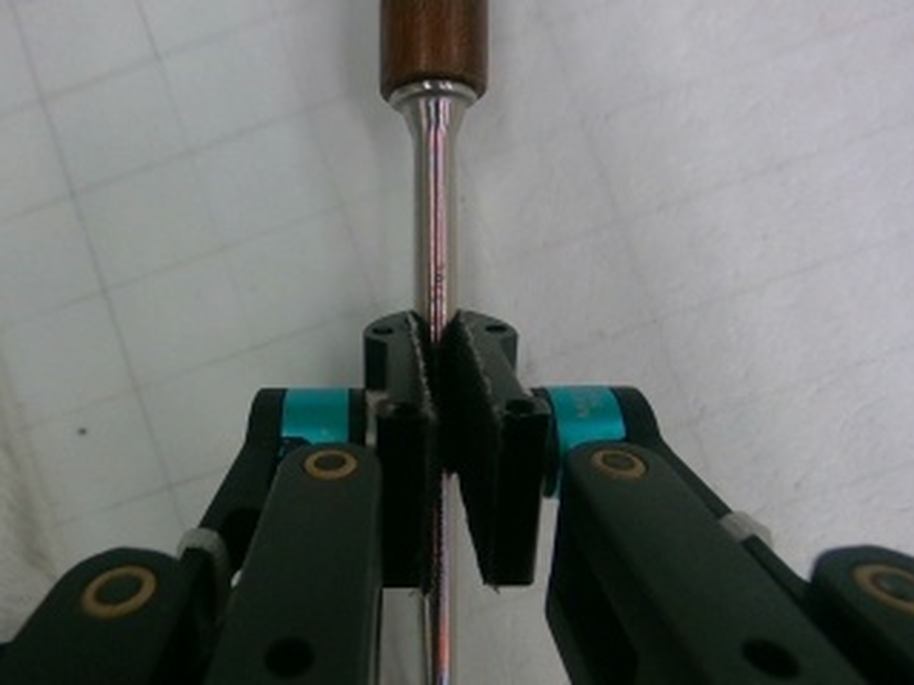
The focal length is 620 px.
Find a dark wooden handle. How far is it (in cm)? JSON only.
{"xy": [432, 29], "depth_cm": 8.7}
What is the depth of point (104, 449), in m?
0.116
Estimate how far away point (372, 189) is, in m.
0.116
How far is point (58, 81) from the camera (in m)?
0.118
